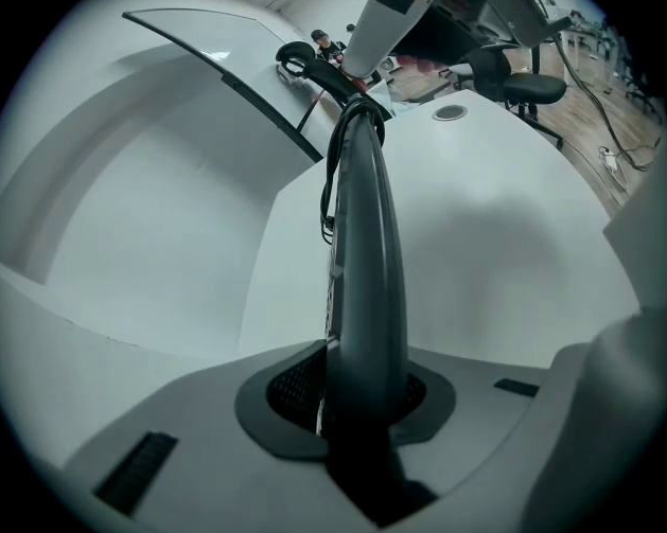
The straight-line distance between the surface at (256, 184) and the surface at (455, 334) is 0.793 m.
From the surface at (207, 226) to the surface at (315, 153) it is 0.467 m.
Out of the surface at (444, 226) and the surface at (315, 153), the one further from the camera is the surface at (315, 153).
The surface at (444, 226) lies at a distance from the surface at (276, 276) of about 0.284 m.
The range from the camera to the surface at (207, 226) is 0.448 m.
